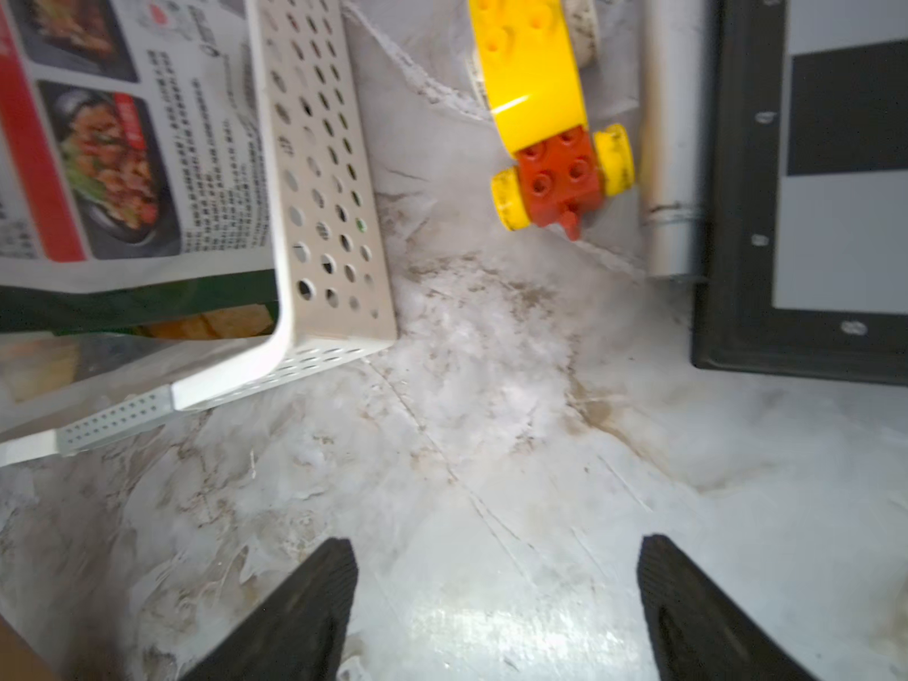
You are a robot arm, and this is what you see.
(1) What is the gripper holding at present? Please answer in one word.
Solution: Nothing
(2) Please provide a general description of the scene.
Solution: A marbled, light-coloured surface is seen from above, with two dark gripper fingers at the lower edge of the view. A white perforated basket containing printed packaging stands on the left, and a toy made of yellow and red blocks lies near the top. To the right of the toy are a pale cylindrical object and a black-framed board with grey and black panels.
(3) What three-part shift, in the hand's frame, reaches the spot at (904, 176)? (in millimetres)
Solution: 122 millimetres right, 77 millimetres up, 62 millimetres forward
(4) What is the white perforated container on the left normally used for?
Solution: Storing and organising items
